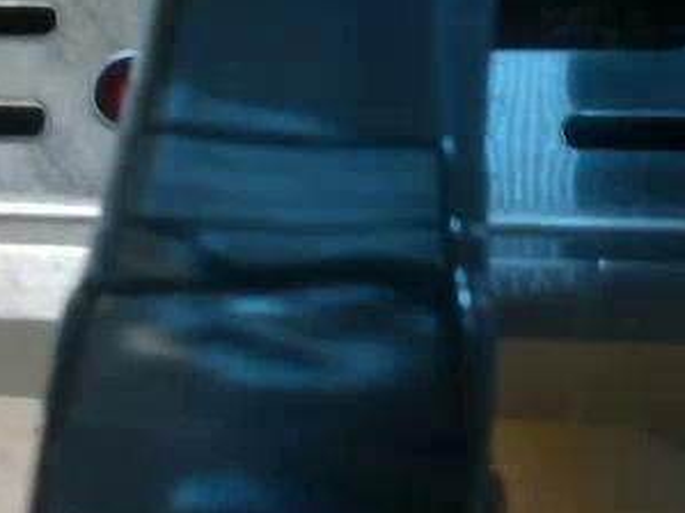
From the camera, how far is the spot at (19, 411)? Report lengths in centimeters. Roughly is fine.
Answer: 25
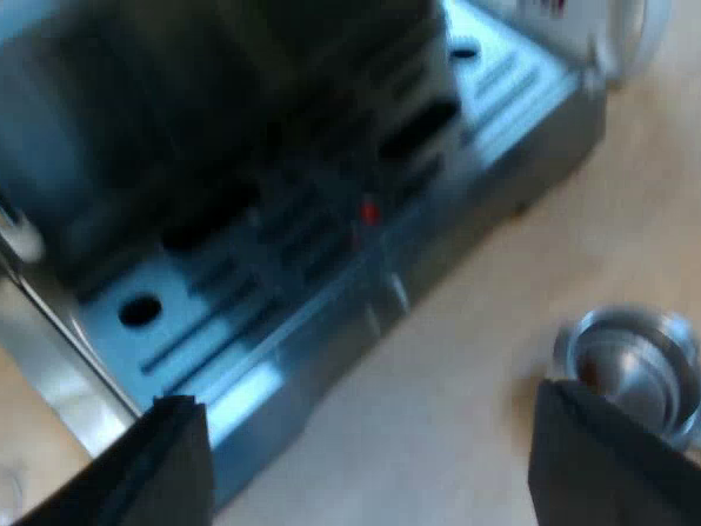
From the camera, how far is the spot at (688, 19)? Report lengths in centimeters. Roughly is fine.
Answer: 50
